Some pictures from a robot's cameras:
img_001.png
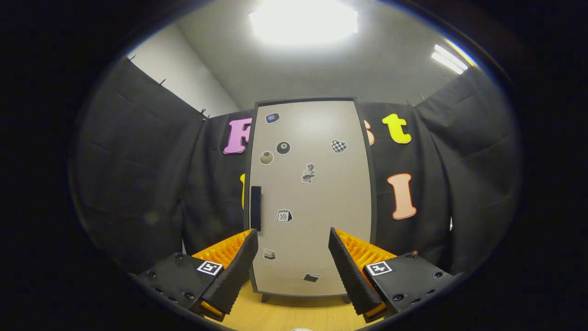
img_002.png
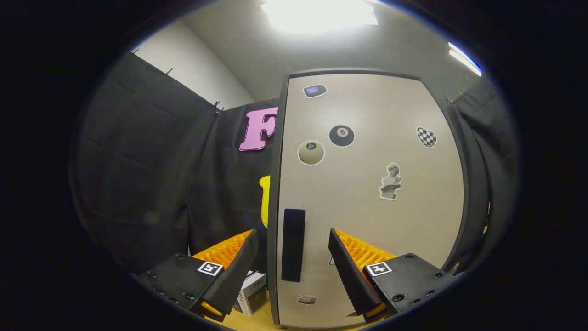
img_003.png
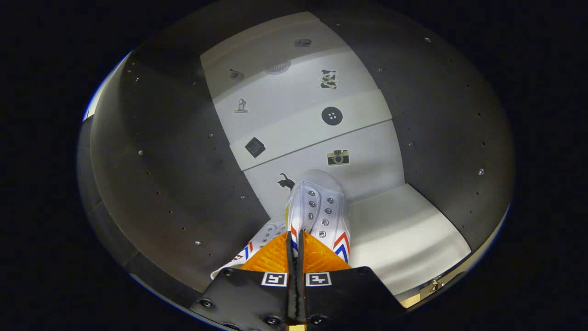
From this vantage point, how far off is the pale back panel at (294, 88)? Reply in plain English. Roughly 249 millimeters.
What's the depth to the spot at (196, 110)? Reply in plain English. About 220 millimeters.
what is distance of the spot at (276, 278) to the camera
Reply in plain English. Roughly 62 millimeters.
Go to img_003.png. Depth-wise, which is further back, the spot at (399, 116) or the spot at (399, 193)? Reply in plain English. It's the spot at (399, 193).
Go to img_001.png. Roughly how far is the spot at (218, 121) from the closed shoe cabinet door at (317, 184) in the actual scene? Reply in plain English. It's about 1105 millimeters.
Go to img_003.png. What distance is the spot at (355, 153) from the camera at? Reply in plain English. That's 270 millimeters.
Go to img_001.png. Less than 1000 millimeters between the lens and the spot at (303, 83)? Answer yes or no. No
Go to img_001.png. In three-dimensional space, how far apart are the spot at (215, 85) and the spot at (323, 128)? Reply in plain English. About 2152 millimeters apart.
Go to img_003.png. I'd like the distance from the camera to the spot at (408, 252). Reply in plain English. It's 125 millimeters away.
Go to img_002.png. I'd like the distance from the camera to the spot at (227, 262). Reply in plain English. The depth is 76 millimeters.
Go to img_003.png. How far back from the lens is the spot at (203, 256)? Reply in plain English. Depth: 138 millimeters.
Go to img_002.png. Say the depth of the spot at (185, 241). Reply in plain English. 596 millimeters or so.
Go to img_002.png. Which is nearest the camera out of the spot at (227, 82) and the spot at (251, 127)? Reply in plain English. That's the spot at (251, 127).
